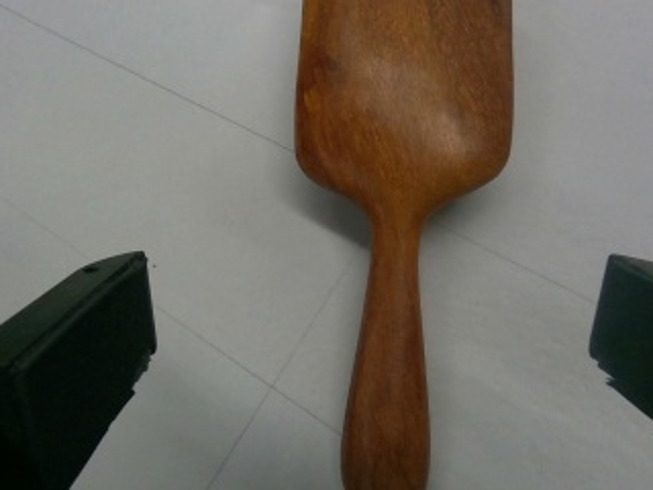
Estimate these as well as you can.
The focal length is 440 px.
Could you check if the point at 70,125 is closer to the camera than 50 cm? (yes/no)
Yes.
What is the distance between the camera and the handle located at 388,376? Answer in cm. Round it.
Roughly 15 cm.
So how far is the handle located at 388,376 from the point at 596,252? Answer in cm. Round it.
Just about 10 cm.
